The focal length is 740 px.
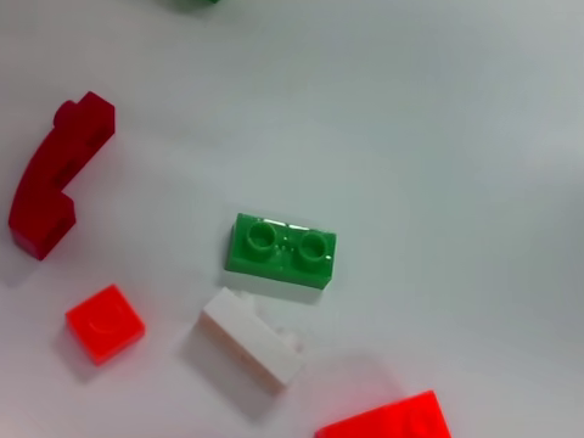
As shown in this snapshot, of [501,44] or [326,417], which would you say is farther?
[501,44]

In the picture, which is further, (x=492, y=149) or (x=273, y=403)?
(x=492, y=149)

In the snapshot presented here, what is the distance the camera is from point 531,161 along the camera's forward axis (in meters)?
0.266

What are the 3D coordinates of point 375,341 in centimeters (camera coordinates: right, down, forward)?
(2.5, 3.7, 22.6)

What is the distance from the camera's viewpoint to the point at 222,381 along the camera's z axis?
211 mm

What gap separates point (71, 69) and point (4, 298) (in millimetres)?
76

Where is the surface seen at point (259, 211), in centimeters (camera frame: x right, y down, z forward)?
(-1.0, -0.2, 23.4)

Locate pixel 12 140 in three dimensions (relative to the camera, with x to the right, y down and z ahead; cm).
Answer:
(-8.3, -2.3, 22.5)

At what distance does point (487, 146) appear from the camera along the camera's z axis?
0.264 m

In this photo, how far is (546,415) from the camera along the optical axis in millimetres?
229

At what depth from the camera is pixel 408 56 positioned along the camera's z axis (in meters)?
0.271

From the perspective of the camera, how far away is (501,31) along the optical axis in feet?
0.940

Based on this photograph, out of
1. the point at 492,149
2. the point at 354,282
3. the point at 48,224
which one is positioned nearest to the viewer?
the point at 48,224

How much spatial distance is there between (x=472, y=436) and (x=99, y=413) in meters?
0.108

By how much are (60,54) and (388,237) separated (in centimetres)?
12.0

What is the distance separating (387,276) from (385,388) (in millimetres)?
36

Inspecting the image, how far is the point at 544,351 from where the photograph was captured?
0.237 meters

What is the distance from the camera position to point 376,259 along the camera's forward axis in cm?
23.7

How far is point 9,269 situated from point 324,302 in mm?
91

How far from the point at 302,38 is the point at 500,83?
7.6 cm

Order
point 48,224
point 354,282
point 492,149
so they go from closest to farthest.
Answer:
1. point 48,224
2. point 354,282
3. point 492,149

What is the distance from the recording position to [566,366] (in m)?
0.237
